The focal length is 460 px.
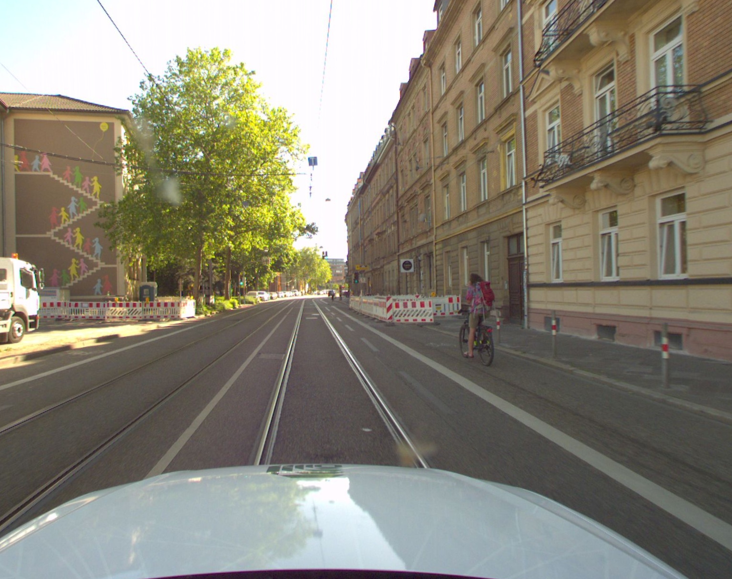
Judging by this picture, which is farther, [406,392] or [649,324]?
[649,324]

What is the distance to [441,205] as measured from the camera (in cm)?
2689

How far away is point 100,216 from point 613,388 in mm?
28311

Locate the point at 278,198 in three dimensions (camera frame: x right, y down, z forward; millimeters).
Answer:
(-6216, -6147, 30937)

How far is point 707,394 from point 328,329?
12450 mm

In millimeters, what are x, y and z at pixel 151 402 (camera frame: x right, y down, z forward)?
(-3004, 1542, 6031)

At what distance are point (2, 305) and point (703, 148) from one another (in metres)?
17.3

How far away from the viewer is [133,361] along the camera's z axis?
9711 mm

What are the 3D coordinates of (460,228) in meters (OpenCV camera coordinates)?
(4.34, -2.91, 23.27)

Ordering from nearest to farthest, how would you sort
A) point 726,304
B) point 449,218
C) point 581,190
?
1. point 726,304
2. point 581,190
3. point 449,218

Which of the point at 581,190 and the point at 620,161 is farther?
the point at 581,190

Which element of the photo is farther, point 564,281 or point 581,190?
point 564,281

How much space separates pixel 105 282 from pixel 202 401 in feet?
93.4

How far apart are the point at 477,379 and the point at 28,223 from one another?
32250 millimetres

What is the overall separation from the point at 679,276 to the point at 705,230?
133cm

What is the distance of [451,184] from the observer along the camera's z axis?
24957mm

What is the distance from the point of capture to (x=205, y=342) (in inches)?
528

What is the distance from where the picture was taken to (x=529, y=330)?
51.1 ft

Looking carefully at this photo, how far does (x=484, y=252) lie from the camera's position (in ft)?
68.1

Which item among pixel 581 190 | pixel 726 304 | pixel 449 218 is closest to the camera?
pixel 726 304

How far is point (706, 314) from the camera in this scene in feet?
32.7

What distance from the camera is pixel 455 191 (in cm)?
2438

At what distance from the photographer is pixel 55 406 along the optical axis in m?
5.68
